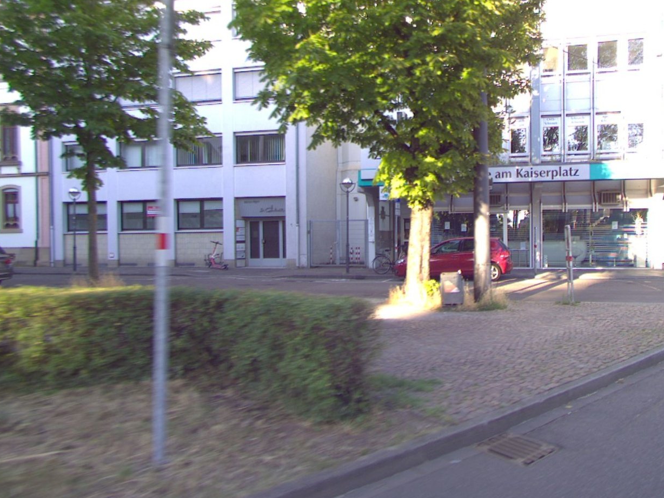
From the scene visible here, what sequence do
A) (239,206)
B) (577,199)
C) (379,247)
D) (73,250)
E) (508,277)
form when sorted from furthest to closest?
(73,250) > (239,206) > (379,247) > (577,199) > (508,277)

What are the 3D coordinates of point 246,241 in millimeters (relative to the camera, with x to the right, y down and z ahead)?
(-4052, -337, 26342)

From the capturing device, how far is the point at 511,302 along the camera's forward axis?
11.4 meters

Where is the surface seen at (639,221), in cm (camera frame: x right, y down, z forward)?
(1249, -105, 2064)

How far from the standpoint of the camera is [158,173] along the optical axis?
26762 millimetres

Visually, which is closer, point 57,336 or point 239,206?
point 57,336

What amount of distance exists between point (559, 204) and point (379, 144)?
1235cm

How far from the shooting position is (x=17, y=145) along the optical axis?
95.7ft

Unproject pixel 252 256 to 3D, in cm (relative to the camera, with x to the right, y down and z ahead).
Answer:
(-373, 30, 2640)

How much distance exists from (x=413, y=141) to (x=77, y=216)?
81.3 ft

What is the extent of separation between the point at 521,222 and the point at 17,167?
2595 cm

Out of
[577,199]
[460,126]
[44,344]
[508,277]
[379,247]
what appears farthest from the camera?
[379,247]

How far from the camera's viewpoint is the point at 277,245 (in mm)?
26075

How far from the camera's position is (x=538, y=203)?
21.3 meters

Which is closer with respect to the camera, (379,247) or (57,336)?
(57,336)

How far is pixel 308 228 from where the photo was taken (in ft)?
80.5

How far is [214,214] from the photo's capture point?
102 feet

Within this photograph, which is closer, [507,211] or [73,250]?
[507,211]

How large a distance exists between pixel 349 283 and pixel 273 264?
929 cm

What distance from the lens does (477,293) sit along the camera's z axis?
35.9 ft

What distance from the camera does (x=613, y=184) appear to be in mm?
20947

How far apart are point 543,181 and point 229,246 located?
1436 cm

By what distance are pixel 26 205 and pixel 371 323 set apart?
86.0ft
